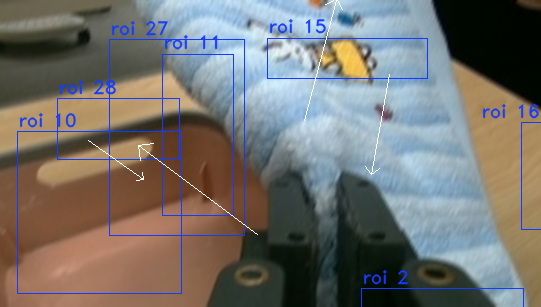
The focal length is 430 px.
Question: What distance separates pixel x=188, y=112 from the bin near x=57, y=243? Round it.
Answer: 15 centimetres

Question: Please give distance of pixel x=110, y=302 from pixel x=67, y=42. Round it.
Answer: 181 centimetres

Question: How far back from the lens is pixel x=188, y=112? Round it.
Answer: 34 centimetres

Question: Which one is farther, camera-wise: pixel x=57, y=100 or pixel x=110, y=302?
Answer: pixel x=57, y=100

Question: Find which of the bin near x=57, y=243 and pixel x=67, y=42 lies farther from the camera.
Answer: pixel x=67, y=42

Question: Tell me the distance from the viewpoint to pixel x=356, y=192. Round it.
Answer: 10 centimetres

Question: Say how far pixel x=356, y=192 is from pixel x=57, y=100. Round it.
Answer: 49 centimetres

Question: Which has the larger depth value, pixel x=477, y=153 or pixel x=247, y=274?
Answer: pixel x=477, y=153

